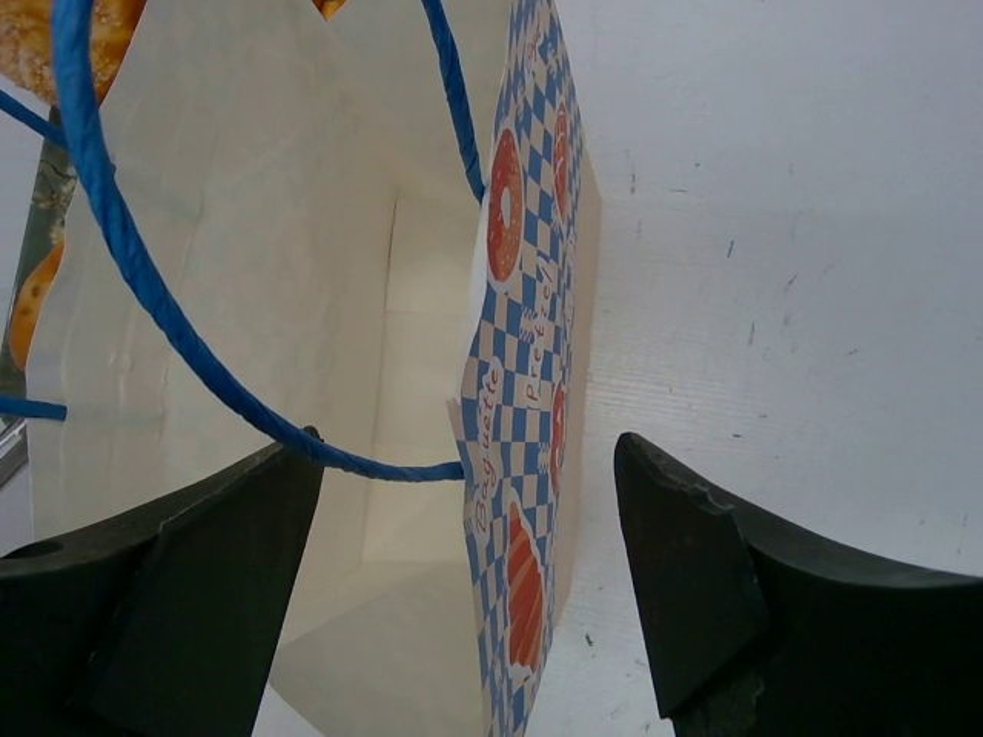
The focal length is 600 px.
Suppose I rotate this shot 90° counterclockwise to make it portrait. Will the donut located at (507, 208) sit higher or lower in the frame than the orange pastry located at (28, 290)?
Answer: higher
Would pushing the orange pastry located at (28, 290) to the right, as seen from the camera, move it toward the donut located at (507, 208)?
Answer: yes
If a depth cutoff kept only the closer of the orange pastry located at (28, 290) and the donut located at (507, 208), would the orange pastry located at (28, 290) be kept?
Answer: no
